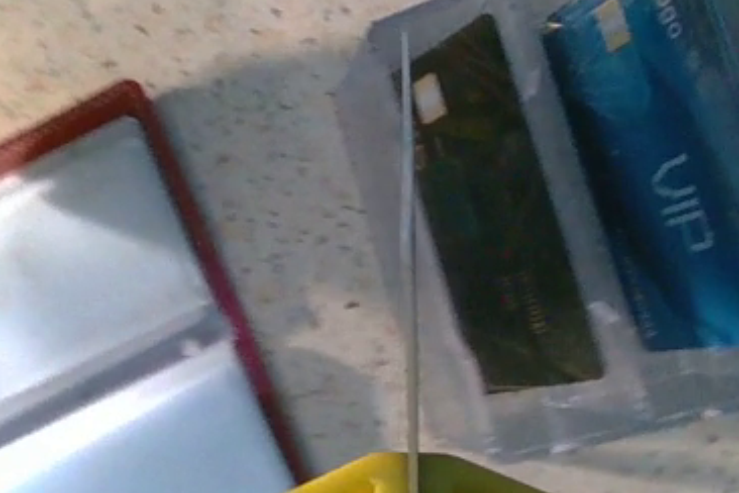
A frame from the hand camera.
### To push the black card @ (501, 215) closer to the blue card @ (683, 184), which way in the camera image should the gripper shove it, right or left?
right

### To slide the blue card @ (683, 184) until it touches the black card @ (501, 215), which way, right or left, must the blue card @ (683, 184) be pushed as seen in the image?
left

